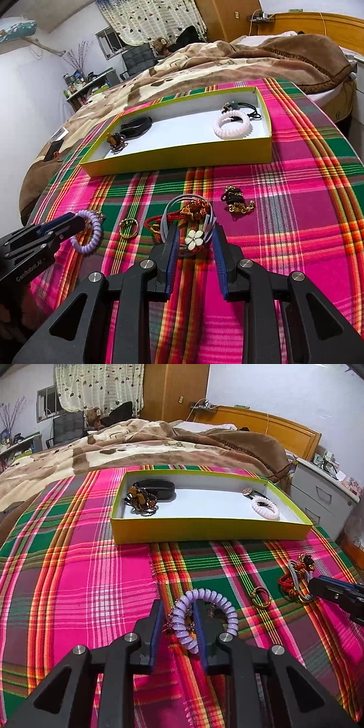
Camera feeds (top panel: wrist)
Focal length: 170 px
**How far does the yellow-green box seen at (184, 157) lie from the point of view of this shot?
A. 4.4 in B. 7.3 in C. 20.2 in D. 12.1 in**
B

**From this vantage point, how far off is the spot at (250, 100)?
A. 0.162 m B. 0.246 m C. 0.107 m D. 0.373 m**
B

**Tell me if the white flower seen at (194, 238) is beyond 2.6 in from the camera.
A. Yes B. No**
A

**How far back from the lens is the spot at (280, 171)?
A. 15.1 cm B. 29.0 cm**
A

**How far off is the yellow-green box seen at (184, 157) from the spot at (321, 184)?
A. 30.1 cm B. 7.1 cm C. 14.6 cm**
C

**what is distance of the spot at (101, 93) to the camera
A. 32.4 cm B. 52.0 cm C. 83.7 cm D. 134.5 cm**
D

